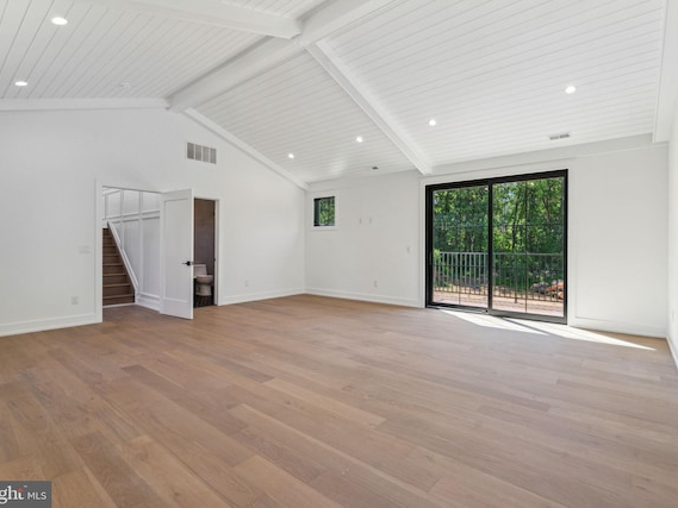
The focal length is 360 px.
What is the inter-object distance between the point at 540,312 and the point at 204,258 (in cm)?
664

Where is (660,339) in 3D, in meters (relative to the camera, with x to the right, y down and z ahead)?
(3.89, 1.04, 4.24)

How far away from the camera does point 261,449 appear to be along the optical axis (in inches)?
79.2

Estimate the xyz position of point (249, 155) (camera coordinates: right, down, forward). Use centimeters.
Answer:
(-180, -200, 735)

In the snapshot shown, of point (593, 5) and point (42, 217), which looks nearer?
point (593, 5)

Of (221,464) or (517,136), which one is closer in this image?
(221,464)

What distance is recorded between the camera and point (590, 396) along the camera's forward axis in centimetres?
266

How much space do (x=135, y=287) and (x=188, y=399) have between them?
218 inches

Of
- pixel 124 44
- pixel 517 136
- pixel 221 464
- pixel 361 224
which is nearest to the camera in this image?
pixel 221 464

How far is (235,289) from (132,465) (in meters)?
5.40

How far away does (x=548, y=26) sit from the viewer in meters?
3.23

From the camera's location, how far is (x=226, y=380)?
308 cm

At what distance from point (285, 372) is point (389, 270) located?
418cm

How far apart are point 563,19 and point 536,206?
2849 mm

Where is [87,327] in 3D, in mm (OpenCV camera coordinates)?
(-3469, 1021, 5110)

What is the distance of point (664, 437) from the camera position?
6.82ft

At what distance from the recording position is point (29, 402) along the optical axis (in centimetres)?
266

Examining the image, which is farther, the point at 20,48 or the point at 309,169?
the point at 309,169

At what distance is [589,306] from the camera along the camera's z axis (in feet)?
15.8

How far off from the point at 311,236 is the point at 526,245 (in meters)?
4.61

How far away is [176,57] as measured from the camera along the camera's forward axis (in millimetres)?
4361

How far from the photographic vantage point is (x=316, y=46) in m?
4.08

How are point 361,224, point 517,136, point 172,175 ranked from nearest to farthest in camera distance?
1. point 517,136
2. point 172,175
3. point 361,224
